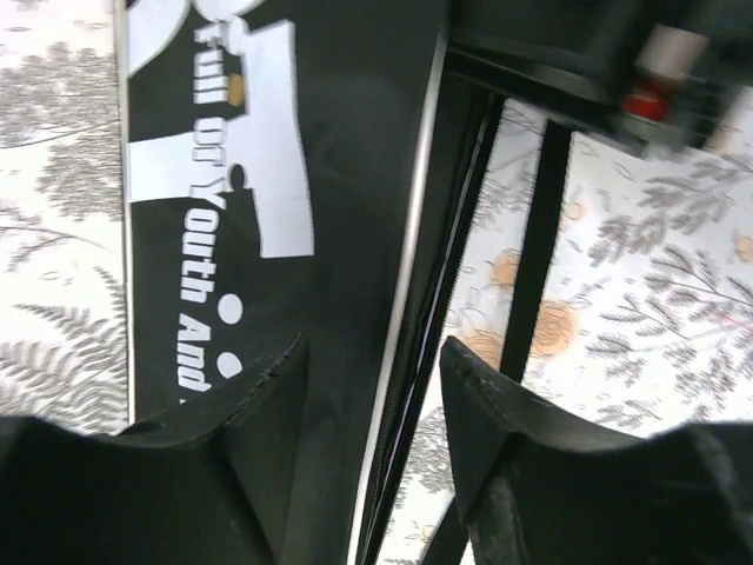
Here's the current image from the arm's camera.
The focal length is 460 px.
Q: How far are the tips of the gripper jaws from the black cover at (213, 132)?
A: It measures 11 centimetres.
